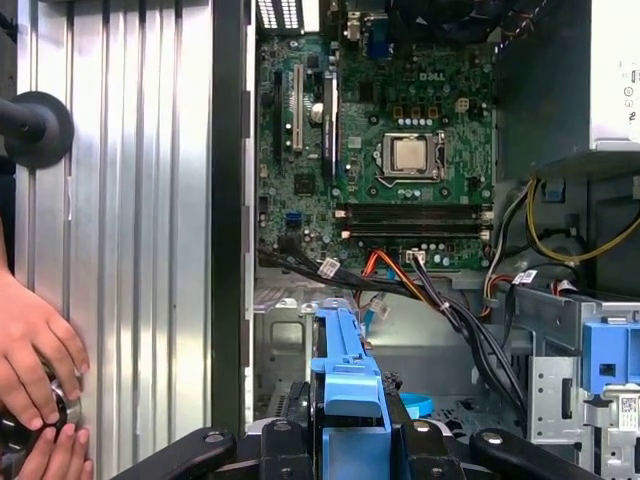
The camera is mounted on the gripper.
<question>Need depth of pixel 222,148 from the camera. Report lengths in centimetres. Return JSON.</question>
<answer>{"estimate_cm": 25.7}</answer>
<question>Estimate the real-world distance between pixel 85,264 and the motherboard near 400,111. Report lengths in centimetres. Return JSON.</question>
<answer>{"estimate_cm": 37.8}</answer>
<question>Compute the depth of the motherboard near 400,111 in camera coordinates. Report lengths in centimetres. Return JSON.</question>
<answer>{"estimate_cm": 40.5}</answer>
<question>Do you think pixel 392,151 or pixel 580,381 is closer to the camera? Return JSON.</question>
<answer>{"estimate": "pixel 580,381"}</answer>
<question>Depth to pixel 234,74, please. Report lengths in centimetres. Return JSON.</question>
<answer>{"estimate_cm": 25.6}</answer>
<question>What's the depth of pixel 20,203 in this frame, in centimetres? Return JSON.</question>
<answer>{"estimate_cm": 43.4}</answer>
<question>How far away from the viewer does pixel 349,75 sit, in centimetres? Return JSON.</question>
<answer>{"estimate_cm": 41.3}</answer>
